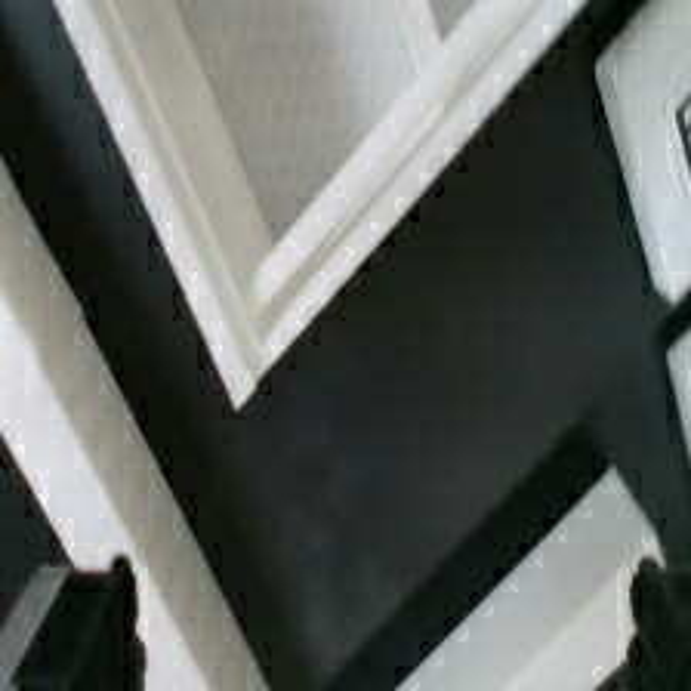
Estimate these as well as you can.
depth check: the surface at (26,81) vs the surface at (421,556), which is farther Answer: the surface at (421,556)
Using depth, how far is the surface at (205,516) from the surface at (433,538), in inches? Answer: approximately 3.8 inches
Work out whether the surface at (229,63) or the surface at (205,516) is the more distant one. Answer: the surface at (205,516)
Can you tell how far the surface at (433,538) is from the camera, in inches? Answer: approximately 8.1 inches
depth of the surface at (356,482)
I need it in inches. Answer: approximately 7.9 inches
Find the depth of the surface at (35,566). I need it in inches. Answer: approximately 8.1 inches
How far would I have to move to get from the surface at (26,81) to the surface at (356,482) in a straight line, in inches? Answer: approximately 5.8 inches
